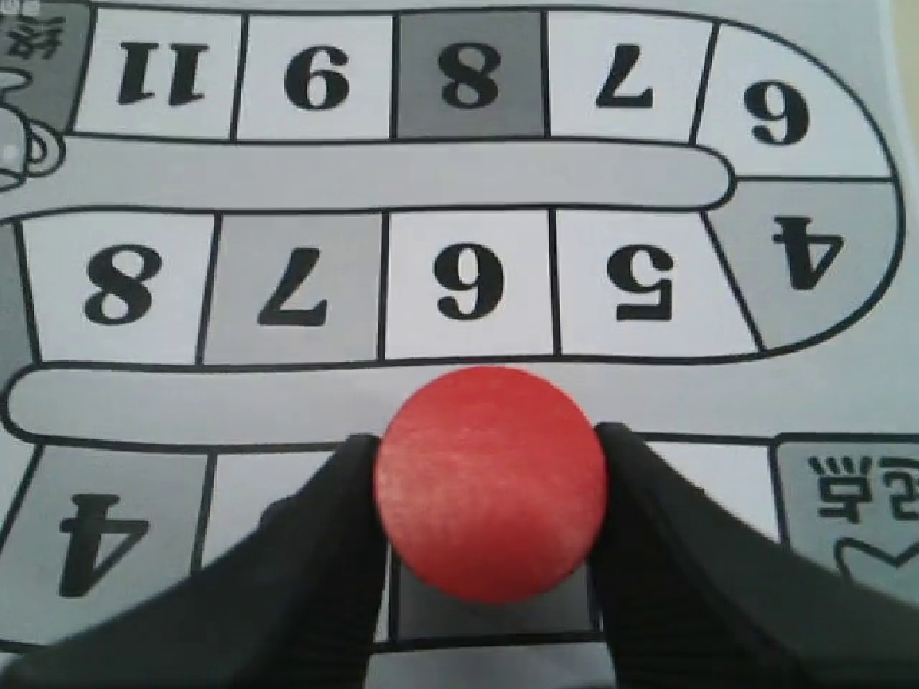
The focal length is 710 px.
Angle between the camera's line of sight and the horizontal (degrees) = 71
